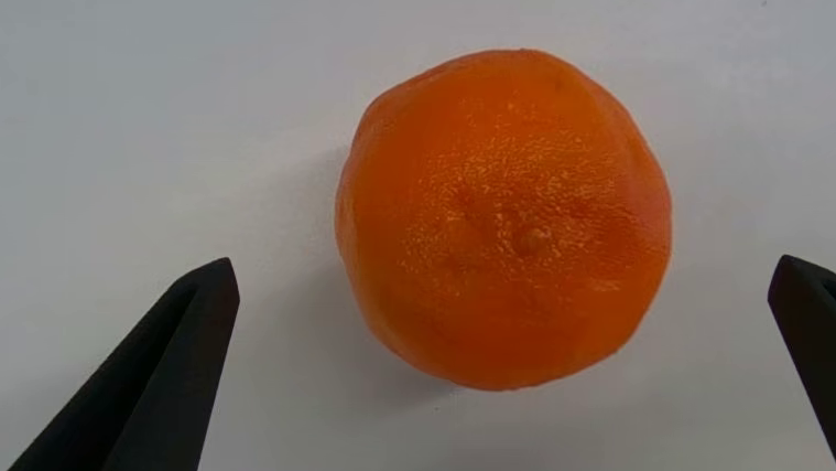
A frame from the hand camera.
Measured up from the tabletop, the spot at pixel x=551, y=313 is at 2.7 inches.
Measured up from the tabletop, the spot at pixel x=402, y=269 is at 2.6 inches.
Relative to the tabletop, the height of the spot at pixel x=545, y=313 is 2.7 inches.
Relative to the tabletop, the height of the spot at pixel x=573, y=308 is 2.7 inches.
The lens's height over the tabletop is 7.9 inches.
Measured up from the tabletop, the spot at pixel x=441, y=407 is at 0.0 inches.
